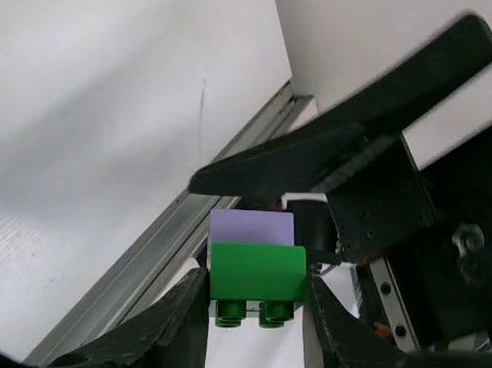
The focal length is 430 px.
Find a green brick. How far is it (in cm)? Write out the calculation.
Location: (248, 273)
Edges: (210, 271), (305, 273)
Apparent size = √((305 - 210)² + (273 - 271)²) = 95 px
Real size ≈ 3.1 cm
Distance = focal length × real size / apparent size = 430 × 3.1 / 95 = 14.0 cm
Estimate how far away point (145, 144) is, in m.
0.426
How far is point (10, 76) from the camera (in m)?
0.308
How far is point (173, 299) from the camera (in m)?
0.113
